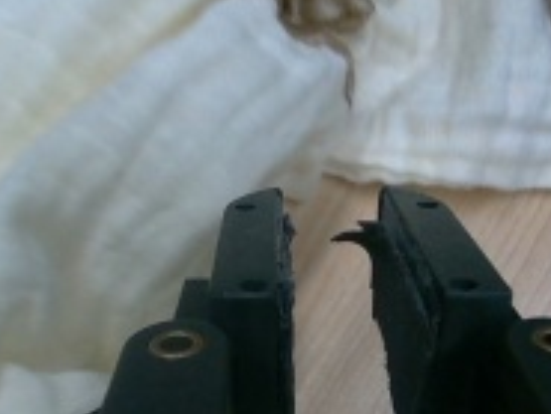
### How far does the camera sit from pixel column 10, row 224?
approximately 11.8 centimetres

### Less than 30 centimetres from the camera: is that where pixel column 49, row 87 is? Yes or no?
yes

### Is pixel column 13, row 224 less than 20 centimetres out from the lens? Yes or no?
yes

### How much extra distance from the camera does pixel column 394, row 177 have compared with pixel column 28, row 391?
approximately 5.3 centimetres

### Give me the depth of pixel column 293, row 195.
approximately 15.3 centimetres

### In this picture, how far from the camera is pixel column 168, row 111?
approximately 12.8 centimetres

